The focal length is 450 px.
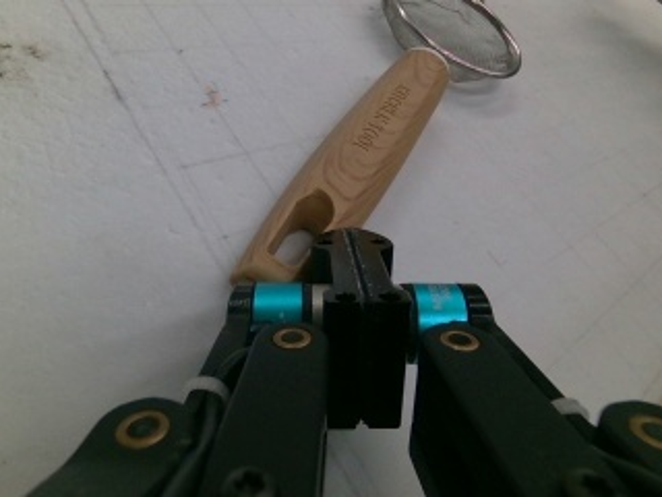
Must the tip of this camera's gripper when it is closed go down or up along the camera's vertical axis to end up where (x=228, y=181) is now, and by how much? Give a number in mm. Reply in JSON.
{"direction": "up", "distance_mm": 26}

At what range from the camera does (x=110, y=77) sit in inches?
5.01

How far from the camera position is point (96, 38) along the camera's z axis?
13.3 cm

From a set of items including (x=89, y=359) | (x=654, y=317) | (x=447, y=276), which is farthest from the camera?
(x=654, y=317)

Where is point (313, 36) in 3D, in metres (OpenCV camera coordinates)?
(-0.007, -0.087, 0.183)

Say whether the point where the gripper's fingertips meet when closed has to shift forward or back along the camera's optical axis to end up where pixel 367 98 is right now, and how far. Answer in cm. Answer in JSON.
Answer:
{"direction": "forward", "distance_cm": 3.5}

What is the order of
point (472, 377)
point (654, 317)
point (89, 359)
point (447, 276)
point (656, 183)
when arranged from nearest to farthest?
point (472, 377) < point (89, 359) < point (447, 276) < point (654, 317) < point (656, 183)

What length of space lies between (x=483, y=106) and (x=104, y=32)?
0.156m

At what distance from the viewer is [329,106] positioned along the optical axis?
161 millimetres

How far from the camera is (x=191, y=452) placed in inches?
2.02

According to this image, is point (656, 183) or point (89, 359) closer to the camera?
point (89, 359)

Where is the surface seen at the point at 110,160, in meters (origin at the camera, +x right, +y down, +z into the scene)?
(-0.057, -0.023, 0.112)

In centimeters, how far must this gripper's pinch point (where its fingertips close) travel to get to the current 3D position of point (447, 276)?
4.0

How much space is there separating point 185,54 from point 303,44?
0.051 metres

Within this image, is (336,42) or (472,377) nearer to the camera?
(472,377)

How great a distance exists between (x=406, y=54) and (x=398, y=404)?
0.436ft

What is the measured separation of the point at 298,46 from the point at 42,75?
0.093 metres

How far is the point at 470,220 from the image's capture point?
0.512 ft

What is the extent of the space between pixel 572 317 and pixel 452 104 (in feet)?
0.326

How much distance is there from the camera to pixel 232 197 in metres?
0.121

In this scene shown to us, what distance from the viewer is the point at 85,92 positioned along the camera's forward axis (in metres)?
0.120

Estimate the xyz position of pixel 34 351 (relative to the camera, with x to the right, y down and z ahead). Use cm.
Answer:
(-5.7, 2.0, 8.2)

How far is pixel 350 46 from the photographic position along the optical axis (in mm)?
190

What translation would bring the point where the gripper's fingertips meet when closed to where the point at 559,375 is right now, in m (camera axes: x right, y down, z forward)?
(0.063, 0.029, 0.019)

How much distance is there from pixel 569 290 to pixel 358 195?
0.092 m

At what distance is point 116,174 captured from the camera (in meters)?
0.110
